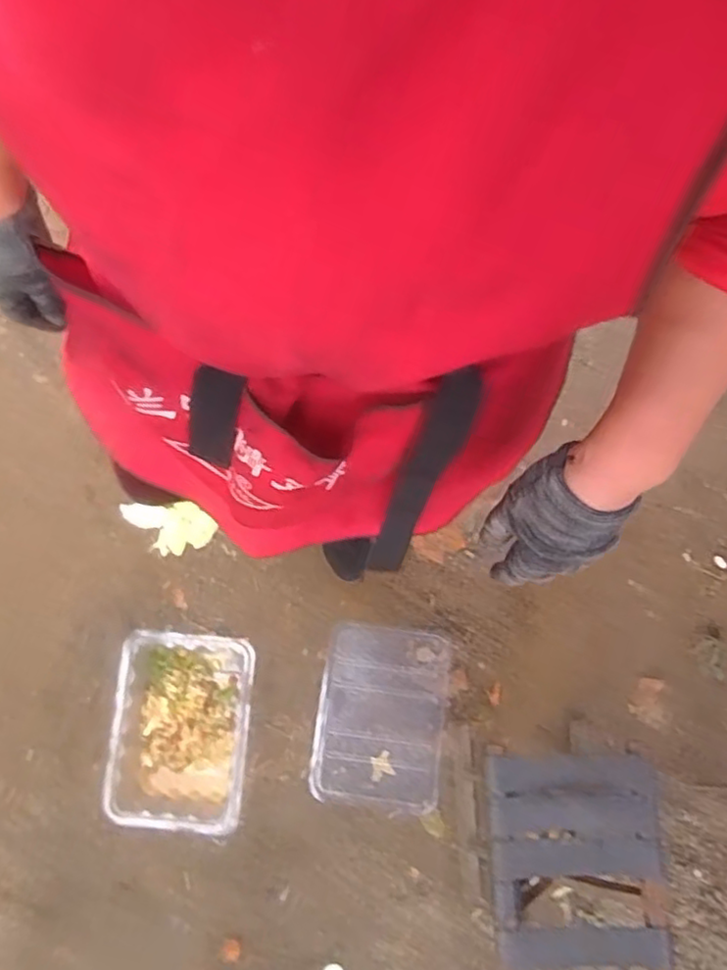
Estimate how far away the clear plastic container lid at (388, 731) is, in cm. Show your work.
Opposite edges: (392, 628), (372, 806)
Actual size ≈ 33.8 cm
Apparent size = √((392 − 372)² + (806 − 628)²) = 179 px
Focal length ≈ 660 px
Distance = focal length × actual size / apparent size = 660 × 33.8 / 179 = 124.6 cm
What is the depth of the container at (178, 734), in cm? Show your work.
Opposite edges: (189, 633), (167, 832)
Actual size ≈ 36.4 cm
Apparent size = √((189 − 167)² + (832 − 633)²) = 200 px
Distance = focal length × actual size / apparent size = 660 × 36.4 / 200 = 120.1 cm
